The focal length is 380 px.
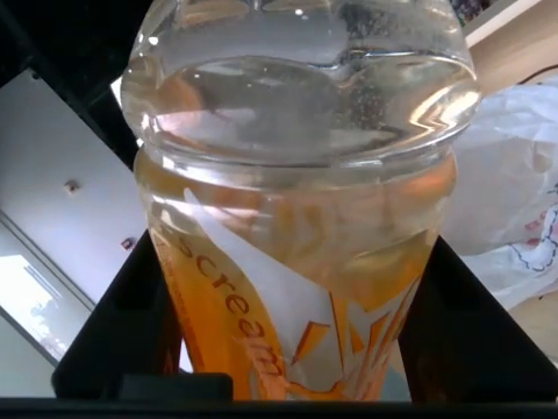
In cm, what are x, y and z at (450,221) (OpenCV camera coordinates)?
(25.2, 1.8, 57.1)

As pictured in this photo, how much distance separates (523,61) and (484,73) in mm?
83

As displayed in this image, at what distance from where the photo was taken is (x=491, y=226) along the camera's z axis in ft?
1.626

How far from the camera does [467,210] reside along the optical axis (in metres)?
0.556

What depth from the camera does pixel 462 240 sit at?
52.9 cm

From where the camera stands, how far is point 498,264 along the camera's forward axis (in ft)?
1.413

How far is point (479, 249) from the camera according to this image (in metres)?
0.479

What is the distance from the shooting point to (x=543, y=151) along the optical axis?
480 millimetres

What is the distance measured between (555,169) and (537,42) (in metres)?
0.338

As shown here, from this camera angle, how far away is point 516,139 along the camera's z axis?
49.2 centimetres

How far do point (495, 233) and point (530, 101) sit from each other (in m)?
0.158

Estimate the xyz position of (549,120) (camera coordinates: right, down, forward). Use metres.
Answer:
(0.306, -0.101, 0.444)

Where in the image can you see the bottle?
(292, 233)

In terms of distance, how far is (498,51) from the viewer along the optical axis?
2.468 ft
